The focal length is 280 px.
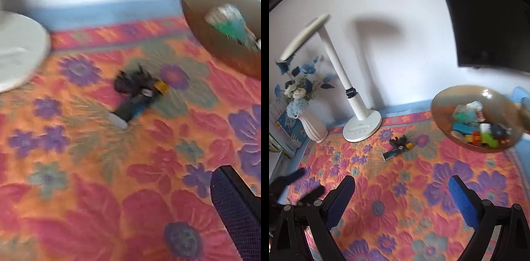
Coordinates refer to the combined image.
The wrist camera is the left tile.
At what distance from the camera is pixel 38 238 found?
0.198 m

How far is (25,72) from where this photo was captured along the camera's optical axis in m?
0.288

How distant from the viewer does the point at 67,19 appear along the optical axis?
1.273ft

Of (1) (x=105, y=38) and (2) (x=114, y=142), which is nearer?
(2) (x=114, y=142)

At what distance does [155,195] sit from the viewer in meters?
0.243

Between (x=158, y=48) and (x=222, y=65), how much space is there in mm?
97

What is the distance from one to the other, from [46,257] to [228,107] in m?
0.256

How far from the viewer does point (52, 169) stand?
239 millimetres

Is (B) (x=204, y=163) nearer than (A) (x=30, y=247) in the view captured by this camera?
No

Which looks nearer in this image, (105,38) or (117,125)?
(117,125)

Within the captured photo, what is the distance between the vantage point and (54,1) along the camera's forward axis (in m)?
0.423

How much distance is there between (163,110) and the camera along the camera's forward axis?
1.016ft

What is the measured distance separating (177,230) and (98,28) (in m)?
0.290

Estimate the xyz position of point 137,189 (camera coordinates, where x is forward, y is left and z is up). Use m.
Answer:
(0.243, -0.007, -0.052)

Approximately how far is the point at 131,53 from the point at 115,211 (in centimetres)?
21.9

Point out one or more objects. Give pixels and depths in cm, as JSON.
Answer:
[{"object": "blue-black strip", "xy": [135, 93], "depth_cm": 30.1}, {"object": "brown bowl", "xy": [199, 28], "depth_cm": 33.5}, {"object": "flowered cloth", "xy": [57, 218], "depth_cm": 21.2}]

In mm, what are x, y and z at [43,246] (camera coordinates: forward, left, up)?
(195, 62, -90)

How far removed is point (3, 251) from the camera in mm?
184
